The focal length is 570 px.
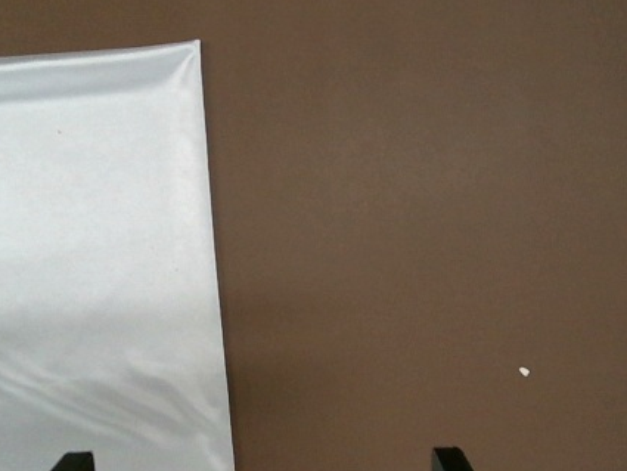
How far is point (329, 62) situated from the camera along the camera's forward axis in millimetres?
576

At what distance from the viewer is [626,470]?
577 mm

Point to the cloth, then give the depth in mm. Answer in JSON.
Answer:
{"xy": [19, 263], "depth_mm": 572}

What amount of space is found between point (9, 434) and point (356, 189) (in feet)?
1.427

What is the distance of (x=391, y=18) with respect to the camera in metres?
0.576

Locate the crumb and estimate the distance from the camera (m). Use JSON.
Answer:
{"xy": [524, 372], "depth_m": 0.577}

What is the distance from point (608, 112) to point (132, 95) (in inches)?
18.81

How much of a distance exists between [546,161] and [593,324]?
0.171 m

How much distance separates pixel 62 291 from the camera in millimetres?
573

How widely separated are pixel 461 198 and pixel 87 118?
0.384m

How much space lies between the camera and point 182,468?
573mm

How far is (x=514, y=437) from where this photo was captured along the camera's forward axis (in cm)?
57.7

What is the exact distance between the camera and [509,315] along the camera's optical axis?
0.577 m

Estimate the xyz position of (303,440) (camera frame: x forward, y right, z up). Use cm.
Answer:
(57.7, -1.1, -20.9)

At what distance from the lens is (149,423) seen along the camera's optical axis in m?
0.573

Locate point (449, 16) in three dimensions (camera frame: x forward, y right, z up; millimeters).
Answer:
(575, 135, 218)
